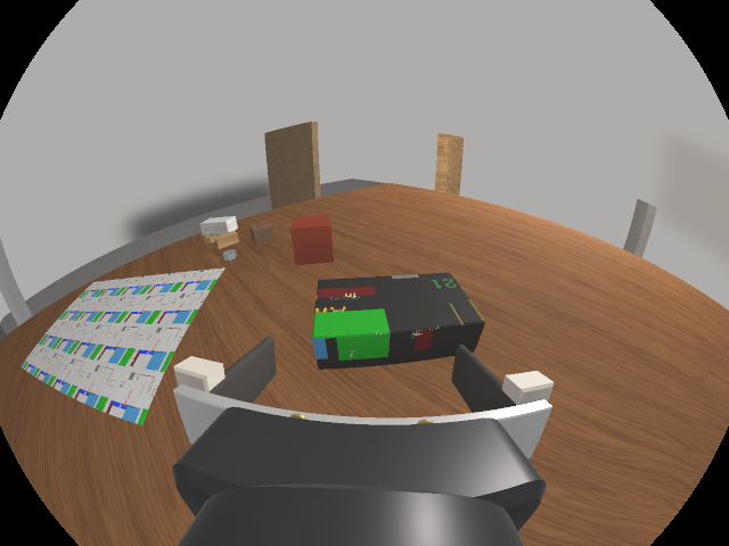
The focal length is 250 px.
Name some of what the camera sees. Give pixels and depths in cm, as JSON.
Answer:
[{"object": "block", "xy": [312, 239], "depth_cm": 26.0}, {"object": "nut", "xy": [229, 255], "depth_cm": 28.3}, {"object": "box", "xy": [392, 320], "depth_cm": 14.6}]

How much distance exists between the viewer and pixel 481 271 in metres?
0.26

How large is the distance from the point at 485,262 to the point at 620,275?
26.5 cm

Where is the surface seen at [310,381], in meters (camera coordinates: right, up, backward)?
(-0.034, -0.067, -0.140)

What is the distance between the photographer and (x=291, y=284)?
9.31 inches

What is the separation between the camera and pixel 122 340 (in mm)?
147

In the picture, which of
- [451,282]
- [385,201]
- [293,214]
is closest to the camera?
[451,282]

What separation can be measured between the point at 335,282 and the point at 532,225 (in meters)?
0.45

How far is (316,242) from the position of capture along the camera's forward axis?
263 millimetres

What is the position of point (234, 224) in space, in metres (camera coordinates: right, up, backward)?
(-0.228, 0.085, -0.383)

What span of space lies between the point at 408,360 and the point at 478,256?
19.8cm

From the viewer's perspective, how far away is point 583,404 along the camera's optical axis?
3.97 inches

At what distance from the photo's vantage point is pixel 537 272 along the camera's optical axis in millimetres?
253

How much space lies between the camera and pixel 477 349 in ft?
0.52

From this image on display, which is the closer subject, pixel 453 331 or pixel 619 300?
pixel 453 331

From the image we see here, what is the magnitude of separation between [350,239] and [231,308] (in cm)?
18.6

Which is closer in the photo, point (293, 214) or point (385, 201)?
point (293, 214)

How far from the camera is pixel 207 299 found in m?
0.21
